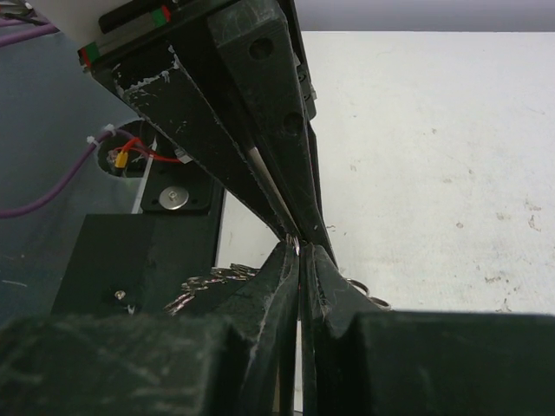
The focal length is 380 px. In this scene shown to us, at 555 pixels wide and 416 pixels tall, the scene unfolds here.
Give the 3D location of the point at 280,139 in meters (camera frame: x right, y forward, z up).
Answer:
(0.001, 0.140, 0.026)

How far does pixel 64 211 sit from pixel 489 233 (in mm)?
431

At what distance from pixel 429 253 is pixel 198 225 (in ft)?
0.75

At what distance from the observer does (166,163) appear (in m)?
0.42

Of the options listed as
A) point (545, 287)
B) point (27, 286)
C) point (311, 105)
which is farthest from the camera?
point (27, 286)

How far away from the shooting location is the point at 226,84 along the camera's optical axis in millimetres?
133

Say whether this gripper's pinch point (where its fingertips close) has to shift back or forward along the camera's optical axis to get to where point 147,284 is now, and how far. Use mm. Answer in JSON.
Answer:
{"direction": "forward", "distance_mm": 196}

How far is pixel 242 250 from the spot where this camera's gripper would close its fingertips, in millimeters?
220

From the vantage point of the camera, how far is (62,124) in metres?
0.48

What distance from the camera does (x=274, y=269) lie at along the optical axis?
0.368 ft

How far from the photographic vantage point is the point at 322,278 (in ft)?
0.34

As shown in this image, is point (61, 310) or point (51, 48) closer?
point (61, 310)

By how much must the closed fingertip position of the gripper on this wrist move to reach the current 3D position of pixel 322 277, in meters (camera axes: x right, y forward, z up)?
(0.004, -0.046, -0.001)

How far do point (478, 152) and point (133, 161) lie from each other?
39.6 centimetres

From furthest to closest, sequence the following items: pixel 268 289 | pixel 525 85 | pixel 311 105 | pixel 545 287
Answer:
pixel 525 85 → pixel 545 287 → pixel 311 105 → pixel 268 289

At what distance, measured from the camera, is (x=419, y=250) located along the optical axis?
1.159 feet

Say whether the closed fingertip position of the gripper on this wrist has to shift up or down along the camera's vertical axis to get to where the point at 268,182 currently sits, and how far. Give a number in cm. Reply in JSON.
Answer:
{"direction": "up", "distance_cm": 2.8}

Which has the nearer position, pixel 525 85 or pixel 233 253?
pixel 233 253

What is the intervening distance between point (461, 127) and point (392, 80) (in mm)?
121

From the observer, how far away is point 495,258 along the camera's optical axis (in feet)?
1.12

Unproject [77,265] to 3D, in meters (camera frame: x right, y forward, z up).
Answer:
(-0.183, 0.360, -0.053)

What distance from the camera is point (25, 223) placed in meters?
0.40

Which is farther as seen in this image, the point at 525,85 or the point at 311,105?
the point at 525,85

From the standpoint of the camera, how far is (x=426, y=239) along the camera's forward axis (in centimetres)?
35.9

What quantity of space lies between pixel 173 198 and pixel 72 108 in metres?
0.22

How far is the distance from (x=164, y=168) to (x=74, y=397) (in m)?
0.41

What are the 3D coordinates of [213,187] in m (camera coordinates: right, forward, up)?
(-0.066, 0.405, 0.022)
